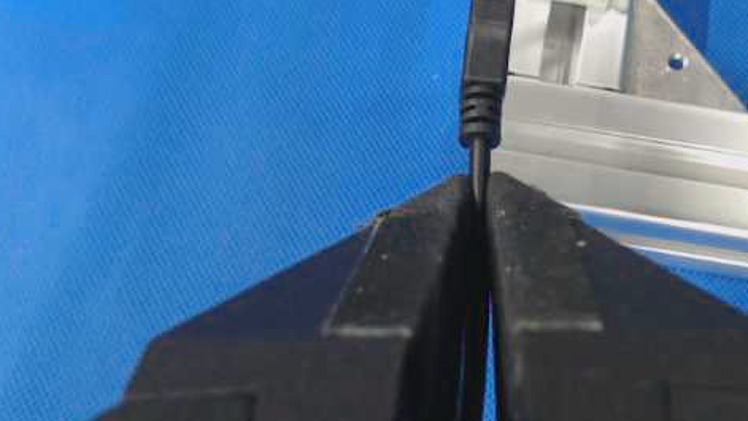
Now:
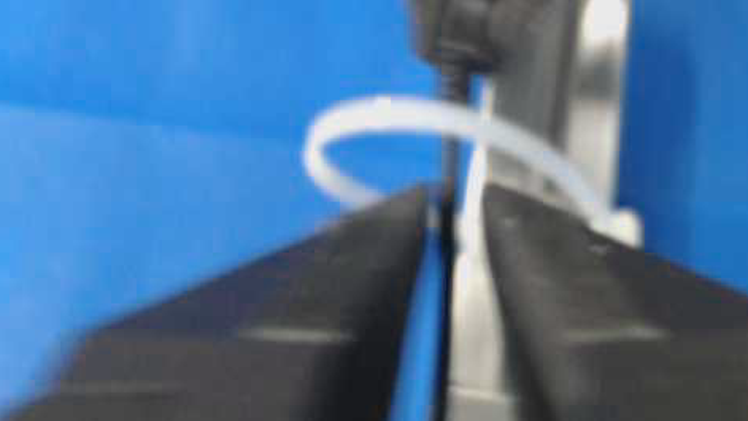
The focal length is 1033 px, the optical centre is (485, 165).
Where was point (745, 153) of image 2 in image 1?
out of view
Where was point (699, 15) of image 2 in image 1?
out of view
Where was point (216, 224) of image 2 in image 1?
out of view
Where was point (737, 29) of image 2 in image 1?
out of view
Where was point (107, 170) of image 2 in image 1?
out of view
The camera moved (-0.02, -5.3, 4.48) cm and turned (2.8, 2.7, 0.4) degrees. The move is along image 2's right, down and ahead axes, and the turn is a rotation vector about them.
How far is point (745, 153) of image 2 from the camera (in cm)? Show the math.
Match in image 1: out of view, so can't triangulate
Depth by eye ≈ 25.0 cm
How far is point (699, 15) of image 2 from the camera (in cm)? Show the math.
Match in image 1: out of view, so can't triangulate
Depth by eye ≈ 26.7 cm
